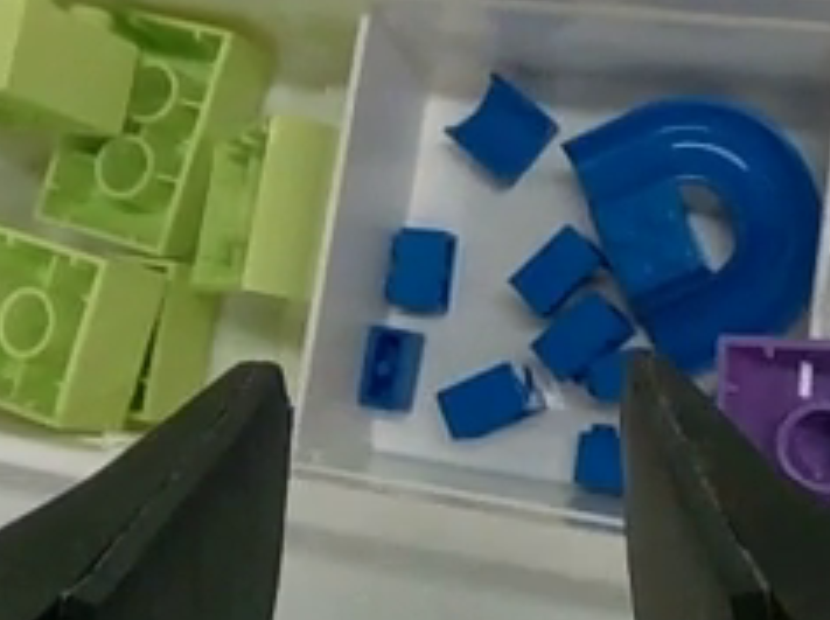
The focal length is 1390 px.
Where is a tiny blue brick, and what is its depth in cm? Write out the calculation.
Position in the image: (569, 260)
Edges: (526, 302), (588, 240)
Apparent size = √((588 - 526)² + (302 - 240)²) = 88 px
Actual size ≈ 1.6 cm
Distance = focal length · actual size / apparent size = 1390 · 1.6 / 88 = 25.3 cm
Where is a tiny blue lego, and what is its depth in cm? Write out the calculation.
Position in the image: (488, 401)
Edges: (446, 419), (530, 383)
Apparent size = √((530 - 446)² + (419 - 383)²) = 91 px
Actual size ≈ 1.7 cm
Distance = focal length · actual size / apparent size = 1390 · 1.7 / 91 = 26.0 cm
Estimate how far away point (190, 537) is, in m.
0.098
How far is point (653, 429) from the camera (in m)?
0.119
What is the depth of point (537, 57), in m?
0.262
